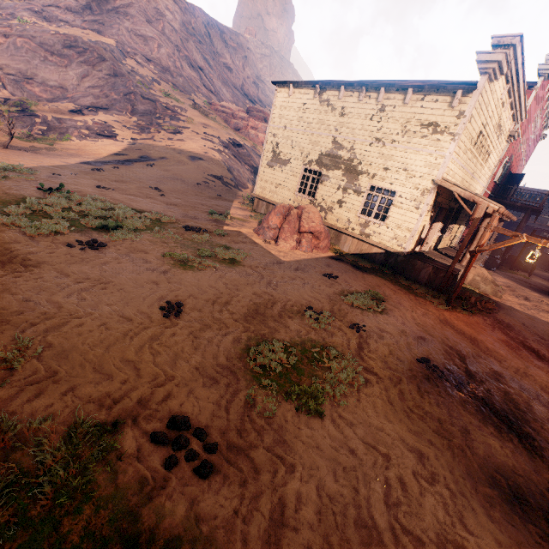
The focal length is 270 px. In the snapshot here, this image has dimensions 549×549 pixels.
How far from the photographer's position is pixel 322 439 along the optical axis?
3625 mm

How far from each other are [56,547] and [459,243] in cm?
2486

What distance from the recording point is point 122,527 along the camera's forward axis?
2.34 m

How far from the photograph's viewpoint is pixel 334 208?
1384 centimetres

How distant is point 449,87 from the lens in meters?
9.88

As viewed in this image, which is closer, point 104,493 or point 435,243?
point 104,493

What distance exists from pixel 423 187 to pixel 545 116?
78.1 feet

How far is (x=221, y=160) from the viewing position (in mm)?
25672

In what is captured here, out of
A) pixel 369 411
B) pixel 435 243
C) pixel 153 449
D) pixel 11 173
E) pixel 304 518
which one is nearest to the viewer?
pixel 304 518

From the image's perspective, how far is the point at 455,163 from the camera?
11180 millimetres

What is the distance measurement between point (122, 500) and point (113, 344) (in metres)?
2.26

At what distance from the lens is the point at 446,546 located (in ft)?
9.36

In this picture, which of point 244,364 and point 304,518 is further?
point 244,364

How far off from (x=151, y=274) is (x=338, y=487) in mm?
5690

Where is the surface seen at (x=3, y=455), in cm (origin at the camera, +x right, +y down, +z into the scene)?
(-252, 168, 255)

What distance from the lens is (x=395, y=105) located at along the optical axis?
11.4 m

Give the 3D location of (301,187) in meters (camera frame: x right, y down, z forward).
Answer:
(1.49, -4.79, 15.10)

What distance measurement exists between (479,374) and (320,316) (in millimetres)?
3802

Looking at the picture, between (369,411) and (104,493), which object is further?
(369,411)

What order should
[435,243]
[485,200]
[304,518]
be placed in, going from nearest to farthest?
[304,518] < [485,200] < [435,243]

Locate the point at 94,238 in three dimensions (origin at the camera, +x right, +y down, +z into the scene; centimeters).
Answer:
(-507, -103, 775)

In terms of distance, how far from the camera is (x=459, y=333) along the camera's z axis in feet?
26.6

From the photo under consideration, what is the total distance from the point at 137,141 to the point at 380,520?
93.6 ft
